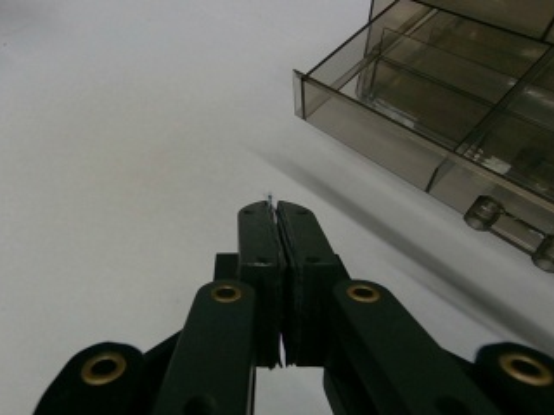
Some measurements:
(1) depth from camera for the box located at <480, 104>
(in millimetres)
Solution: 203
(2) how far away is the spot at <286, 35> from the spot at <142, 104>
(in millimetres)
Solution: 131
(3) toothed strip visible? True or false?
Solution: false
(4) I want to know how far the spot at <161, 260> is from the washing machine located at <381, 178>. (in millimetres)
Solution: not in this picture
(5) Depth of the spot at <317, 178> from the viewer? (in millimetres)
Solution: 224
